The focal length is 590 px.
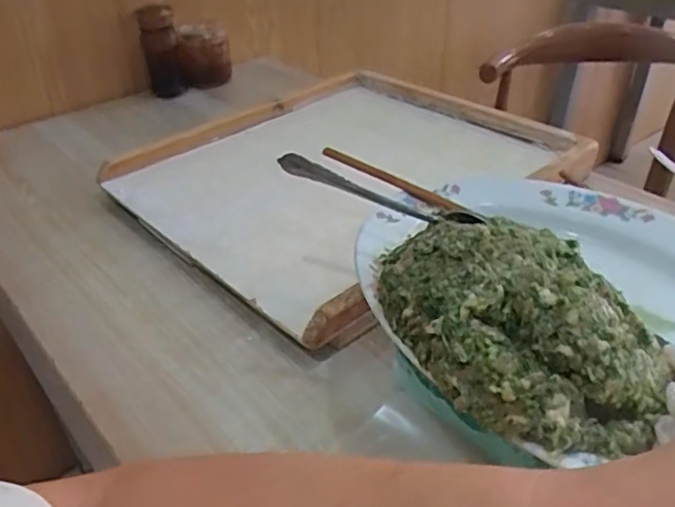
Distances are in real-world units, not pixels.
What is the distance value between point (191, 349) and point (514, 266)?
28.2 cm

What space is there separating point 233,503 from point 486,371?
13.7cm

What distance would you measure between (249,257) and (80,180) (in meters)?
0.274

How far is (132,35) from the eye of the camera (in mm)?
802

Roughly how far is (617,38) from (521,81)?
0.578 metres

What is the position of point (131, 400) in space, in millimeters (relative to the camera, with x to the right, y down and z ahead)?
(-161, 114, 461)

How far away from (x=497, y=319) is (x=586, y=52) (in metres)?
1.005

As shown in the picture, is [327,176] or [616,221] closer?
[327,176]

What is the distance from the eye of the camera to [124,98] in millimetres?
902

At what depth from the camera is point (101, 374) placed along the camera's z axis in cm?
48.7

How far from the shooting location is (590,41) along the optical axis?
1108mm

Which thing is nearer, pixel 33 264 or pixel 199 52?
pixel 33 264

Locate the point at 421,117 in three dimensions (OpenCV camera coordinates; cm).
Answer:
(11.1, -18.0, 78.3)

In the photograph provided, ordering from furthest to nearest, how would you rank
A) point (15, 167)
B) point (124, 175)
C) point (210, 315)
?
point (15, 167) → point (124, 175) → point (210, 315)

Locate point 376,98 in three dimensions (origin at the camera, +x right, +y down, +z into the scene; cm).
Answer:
(5.4, -21.6, 82.5)

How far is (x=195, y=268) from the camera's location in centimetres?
55.9

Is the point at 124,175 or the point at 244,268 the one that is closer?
the point at 244,268

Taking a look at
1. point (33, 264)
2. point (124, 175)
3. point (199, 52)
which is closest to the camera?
point (33, 264)

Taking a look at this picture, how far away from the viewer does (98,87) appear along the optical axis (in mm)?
909

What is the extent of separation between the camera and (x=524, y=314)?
1.013 ft

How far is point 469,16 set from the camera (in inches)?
57.70

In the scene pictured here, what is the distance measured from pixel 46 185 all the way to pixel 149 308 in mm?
280

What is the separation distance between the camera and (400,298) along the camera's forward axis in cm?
34.9
